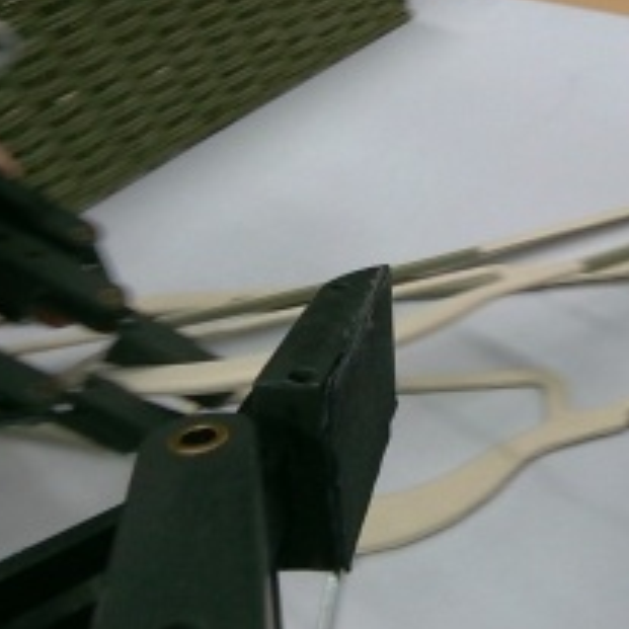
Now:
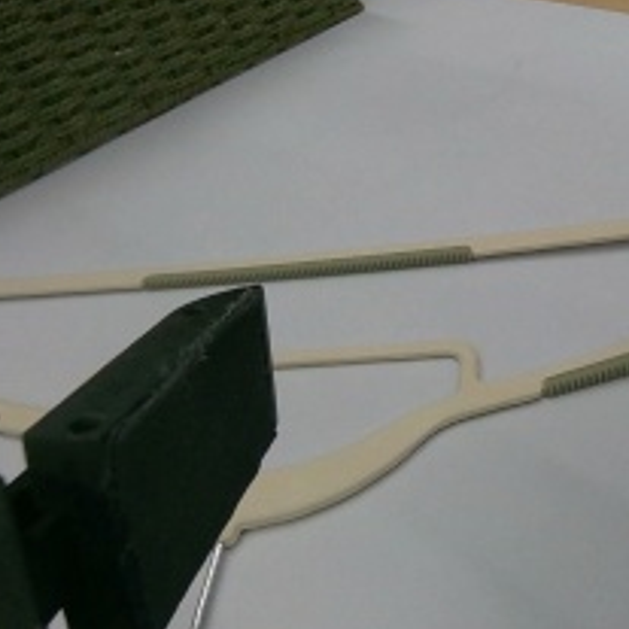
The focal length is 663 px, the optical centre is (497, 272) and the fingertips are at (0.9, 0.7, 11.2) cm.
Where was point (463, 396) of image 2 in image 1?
[551, 425]
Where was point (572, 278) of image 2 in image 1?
out of view
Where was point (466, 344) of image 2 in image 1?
[551, 374]
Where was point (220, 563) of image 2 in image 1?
[339, 584]
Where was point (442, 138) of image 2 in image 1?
[504, 157]
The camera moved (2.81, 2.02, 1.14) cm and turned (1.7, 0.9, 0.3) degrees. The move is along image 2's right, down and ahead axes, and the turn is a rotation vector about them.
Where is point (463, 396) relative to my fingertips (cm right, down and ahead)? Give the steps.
Match in image 1: (551, 425)
Lens distortion: small
With the camera's turn undone = (551, 425) rotated by (-1.7, -0.9, -0.3) degrees = (542, 445)
Disparity in x = 542 − 463 = 79 px
Pixels from centre = 542 − 497 = 45 px
Depth = (focal length × move right − pixels from centre × move ahead) ÷ disparity = (663 × 2.81 − 45 × 1.14) ÷ 79 = (1863.03 − 51.3) ÷ 79 = 1811.73 ÷ 79 = 22.9 cm
Right of the camera = (x − centre x) × depth ÷ focal length = (463 − 497) × 22.9 ÷ 663 = -1.2 cm
Down from the camera = (y − centre y) × depth ÷ focal length = (396 − 272) × 22.9 ÷ 663 = 4.3 cm
From the fingertips = (right, down, depth) − fingertips = (-1.2, 4.3, 22.9) − (0.9, 0.7, 11.2) = (-2.1, 3.6, 11.7) cm
Between the fingers? no
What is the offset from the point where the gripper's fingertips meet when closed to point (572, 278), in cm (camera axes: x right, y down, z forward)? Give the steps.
Match in image 1: out of view, so can't triangulate
Depth ≈ 26.6 cm
Right of the camera = (x − centre x) × depth ÷ focal length = (572 − 497) × 26.6 ÷ 663 = 3.0 cm
Down from the camera = (y − centre y) × depth ÷ focal length = (278 − 272) × 26.6 ÷ 663 = 0.2 cm
From the fingertips = (right, down, depth) − fingertips = (3.0, 0.2, 26.6) − (0.9, 0.7, 11.2) = (2.1, -0.5, 15.4) cm
Between the fingers? no
